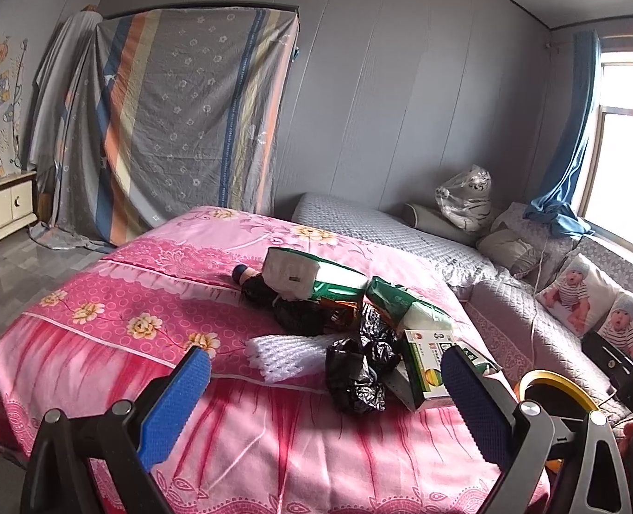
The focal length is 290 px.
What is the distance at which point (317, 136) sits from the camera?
6.342 feet

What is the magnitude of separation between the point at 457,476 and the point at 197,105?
176.4 cm

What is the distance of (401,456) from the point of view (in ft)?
0.673

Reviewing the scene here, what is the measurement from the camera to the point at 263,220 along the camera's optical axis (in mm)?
764

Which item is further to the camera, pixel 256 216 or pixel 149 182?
pixel 149 182

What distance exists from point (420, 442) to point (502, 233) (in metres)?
1.995

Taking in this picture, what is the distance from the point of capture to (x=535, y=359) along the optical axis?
2.456 feet

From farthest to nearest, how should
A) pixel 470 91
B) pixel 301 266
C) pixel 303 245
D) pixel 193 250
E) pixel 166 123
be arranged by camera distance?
pixel 470 91 → pixel 166 123 → pixel 303 245 → pixel 193 250 → pixel 301 266

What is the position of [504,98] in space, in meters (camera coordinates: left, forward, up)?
(-1.604, 1.773, 1.397)

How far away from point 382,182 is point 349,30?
124.5cm

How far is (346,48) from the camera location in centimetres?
167.1

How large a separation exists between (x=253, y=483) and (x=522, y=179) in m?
2.848

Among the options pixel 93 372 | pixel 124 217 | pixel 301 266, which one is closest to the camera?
pixel 93 372

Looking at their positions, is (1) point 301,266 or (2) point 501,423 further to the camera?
(1) point 301,266

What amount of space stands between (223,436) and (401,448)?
16.3 cm

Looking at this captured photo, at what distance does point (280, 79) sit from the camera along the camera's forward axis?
135.8 cm

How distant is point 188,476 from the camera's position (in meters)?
0.153

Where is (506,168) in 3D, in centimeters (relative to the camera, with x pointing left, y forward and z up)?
(-166.4, 201.4, 80.3)

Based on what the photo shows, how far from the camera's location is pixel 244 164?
1.486 meters

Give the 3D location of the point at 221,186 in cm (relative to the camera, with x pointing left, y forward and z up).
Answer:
(54.1, 151.9, 40.0)

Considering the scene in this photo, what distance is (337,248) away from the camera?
70.4 centimetres

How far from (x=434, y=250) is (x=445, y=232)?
51.8 centimetres
